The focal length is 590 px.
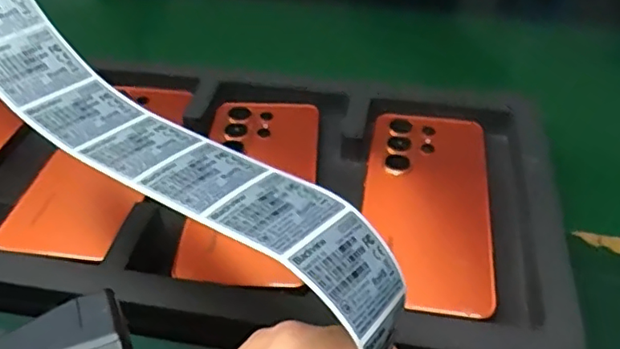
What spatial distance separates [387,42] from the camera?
5.420 ft

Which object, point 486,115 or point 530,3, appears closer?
point 486,115

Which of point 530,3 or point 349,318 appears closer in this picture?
point 349,318

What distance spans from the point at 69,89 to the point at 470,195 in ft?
0.79

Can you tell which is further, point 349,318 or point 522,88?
point 522,88

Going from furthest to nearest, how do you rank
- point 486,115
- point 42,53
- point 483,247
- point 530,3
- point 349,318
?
point 530,3, point 486,115, point 483,247, point 42,53, point 349,318

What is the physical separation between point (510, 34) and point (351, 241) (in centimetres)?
163.6

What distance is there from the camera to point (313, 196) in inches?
8.87

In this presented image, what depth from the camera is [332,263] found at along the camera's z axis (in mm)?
200

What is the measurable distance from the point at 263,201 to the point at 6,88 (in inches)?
5.35

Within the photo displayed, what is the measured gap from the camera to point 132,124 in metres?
0.27

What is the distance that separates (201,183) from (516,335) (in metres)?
0.17

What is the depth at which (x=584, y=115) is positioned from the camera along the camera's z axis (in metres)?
1.76

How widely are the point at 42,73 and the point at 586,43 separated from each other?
1.65m

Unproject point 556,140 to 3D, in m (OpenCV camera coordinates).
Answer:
(0.753, -0.104, 1.811)

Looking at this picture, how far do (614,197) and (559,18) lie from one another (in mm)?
606

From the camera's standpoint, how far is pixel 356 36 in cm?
161.0

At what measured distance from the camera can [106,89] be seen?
284mm

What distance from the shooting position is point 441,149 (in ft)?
1.35

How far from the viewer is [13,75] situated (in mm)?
271

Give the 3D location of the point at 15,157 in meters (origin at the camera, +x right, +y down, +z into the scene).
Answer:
(-0.204, -0.012, 0.412)

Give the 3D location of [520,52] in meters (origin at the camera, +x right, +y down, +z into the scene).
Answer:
(0.612, -0.355, 1.732)

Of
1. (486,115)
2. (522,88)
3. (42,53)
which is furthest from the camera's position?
(522,88)
